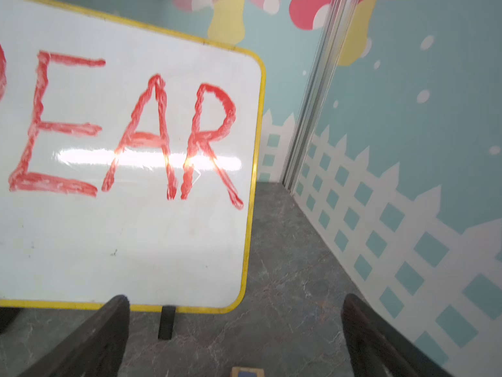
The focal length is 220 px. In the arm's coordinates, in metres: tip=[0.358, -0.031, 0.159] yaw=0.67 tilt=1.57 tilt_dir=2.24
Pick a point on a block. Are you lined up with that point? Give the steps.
Block: pixel (244, 373)
Going straight down, the gripper lands: below the image
Offset right in the image ≈ 0.027 m
Offset up in the image ≈ 0.042 m
Image right, in the arm's axes = (cos(yaw), sin(yaw)) = (cos(0.67), sin(0.67)) = (0.784, 0.621)
Image up, in the arm's axes = (-sin(yaw), cos(yaw)) = (-0.621, 0.784)
Move = offset right * image right + offset up * image up = 0.027 * (0.784, 0.621) + 0.042 * (-0.621, 0.784) = (-0.005, 0.050) m
Goal = tip + move = (0.358, -0.031) + (-0.005, 0.050) = (0.353, 0.019) m
Length of the move = sqrt((-0.005)^2 + 0.050^2) = 0.050 m
Lined up (within 0.02 m)? 0.050 >= 0.02, so no
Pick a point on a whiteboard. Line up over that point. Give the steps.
Whiteboard: pixel (41, 239)
Going straight down, the gripper lands: below the image
Offset right in the image ≈ -0.184 m
Offset up in the image ≈ 0.105 m
Image right, in the arm's axes = (cos(yaw), sin(yaw)) = (cos(0.67), sin(0.67)) = (0.784, 0.621)
Image up, in the arm's axes = (-sin(yaw), cos(yaw)) = (-0.621, 0.784)
Move = offset right * image right + offset up * image up = -0.184 * (0.784, 0.621) + 0.105 * (-0.621, 0.784) = (-0.209, -0.032) m
Goal = tip + move = (0.358, -0.031) + (-0.209, -0.032) = (0.149, -0.063) m
Length of the move = sqrt((-0.209)^2 + (-0.032)^2) = 0.211 m
Lined up already (within 0.02 m)? 0.211 >= 0.02, so no
